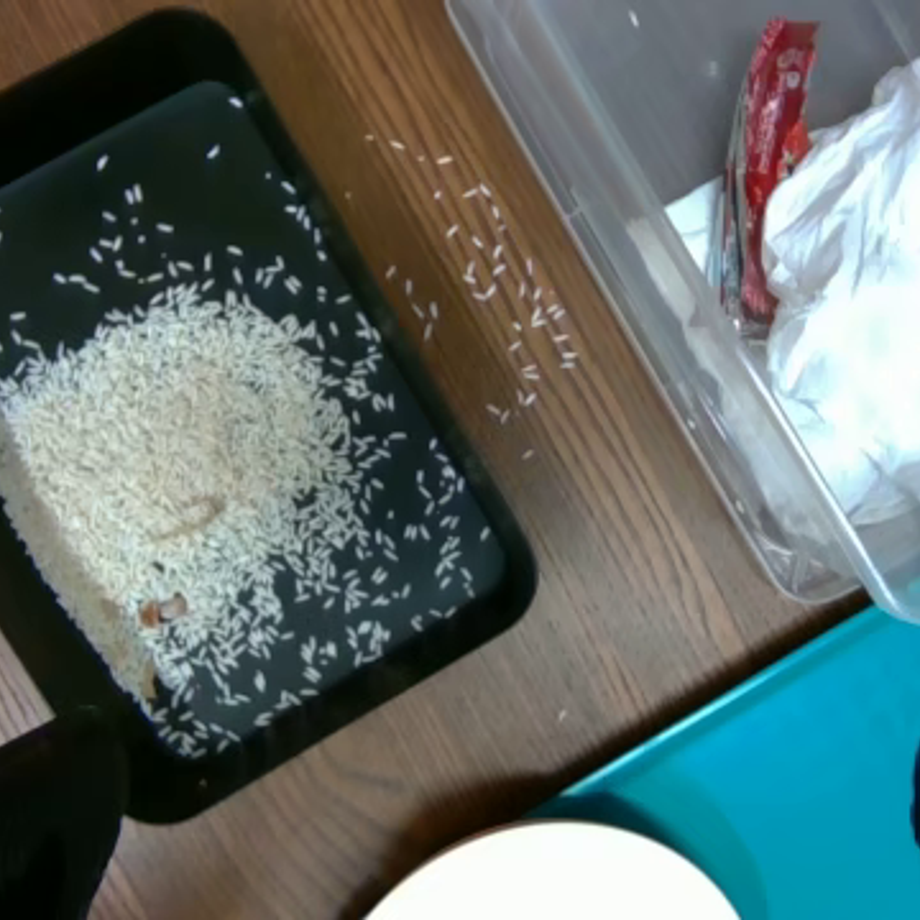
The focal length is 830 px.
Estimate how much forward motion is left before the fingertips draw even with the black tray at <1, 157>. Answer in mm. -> About 281 millimetres.
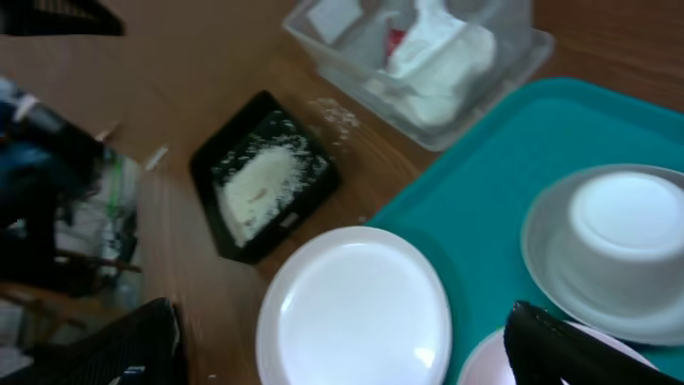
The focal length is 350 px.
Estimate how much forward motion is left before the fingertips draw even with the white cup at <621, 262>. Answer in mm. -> About 85 millimetres.
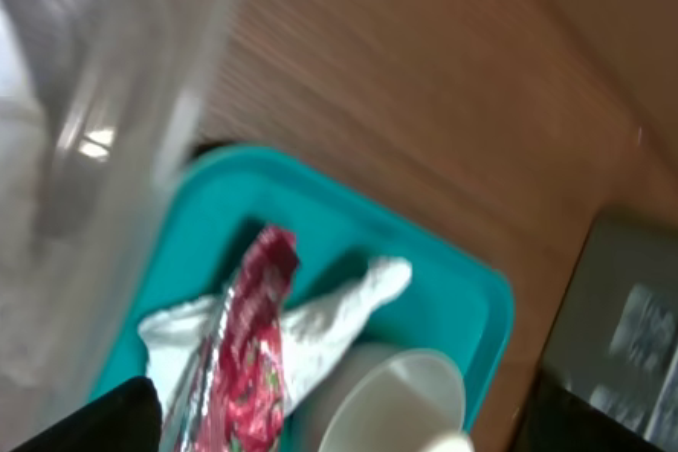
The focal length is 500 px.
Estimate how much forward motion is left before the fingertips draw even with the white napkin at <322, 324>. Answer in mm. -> About 154 millimetres.
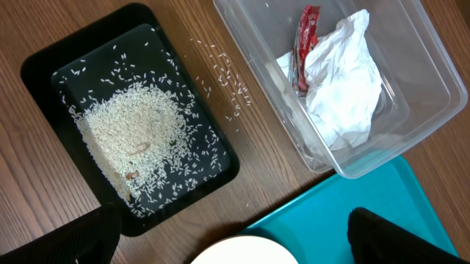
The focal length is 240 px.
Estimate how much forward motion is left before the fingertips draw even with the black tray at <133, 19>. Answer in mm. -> About 295 millimetres.
